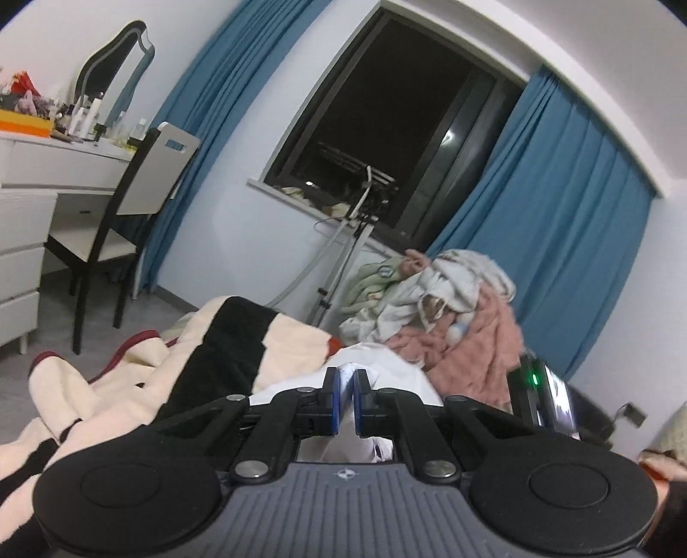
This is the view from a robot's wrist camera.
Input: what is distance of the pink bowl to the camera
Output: Not in this picture.
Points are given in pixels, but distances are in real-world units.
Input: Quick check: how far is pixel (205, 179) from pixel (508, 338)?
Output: 5.7 feet.
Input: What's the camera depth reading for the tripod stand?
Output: 4.7 feet.
